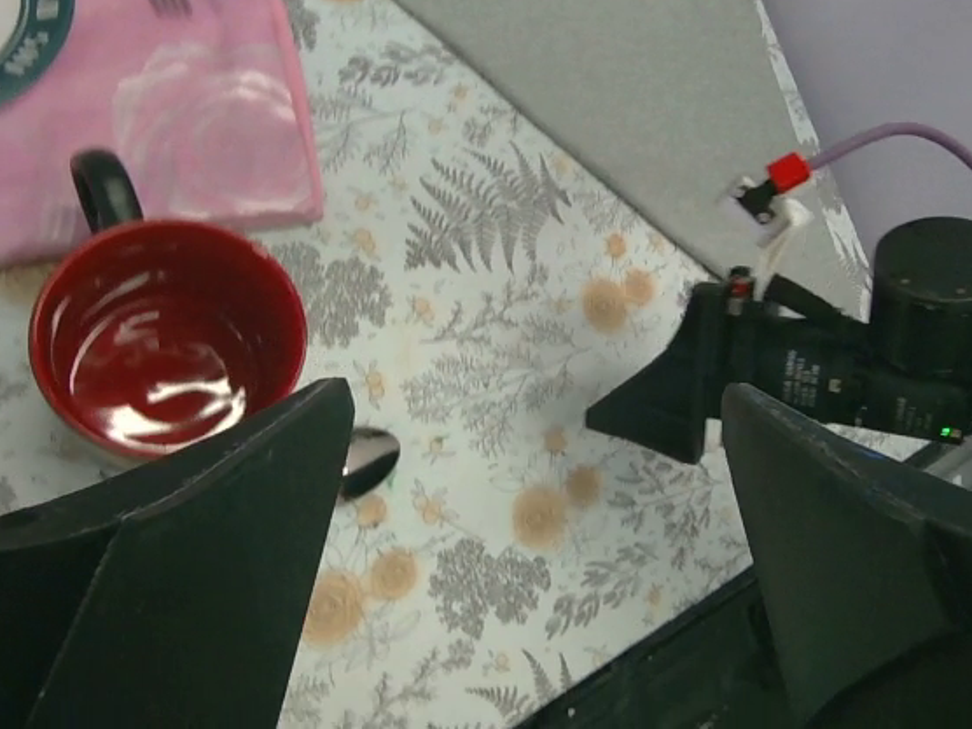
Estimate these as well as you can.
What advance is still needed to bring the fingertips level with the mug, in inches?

about 5.7 inches

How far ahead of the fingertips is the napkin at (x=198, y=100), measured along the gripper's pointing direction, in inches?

about 11.1 inches

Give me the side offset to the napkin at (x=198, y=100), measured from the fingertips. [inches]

8.2 inches left

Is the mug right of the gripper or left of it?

left

